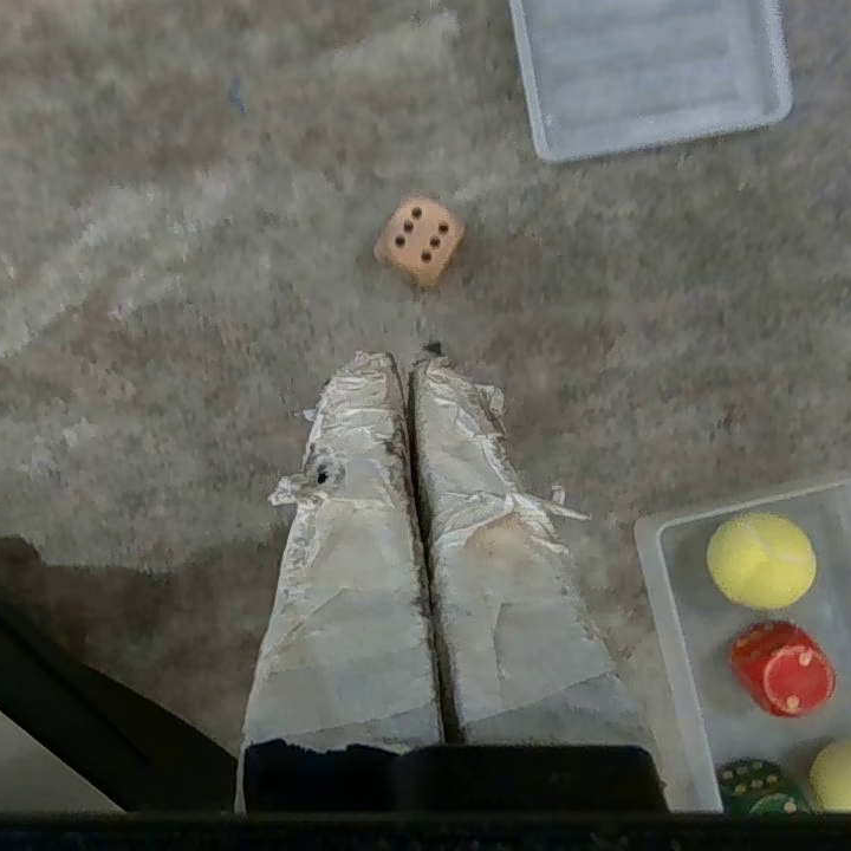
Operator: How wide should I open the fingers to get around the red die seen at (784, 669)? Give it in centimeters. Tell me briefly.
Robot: Looks like 5.4 cm.
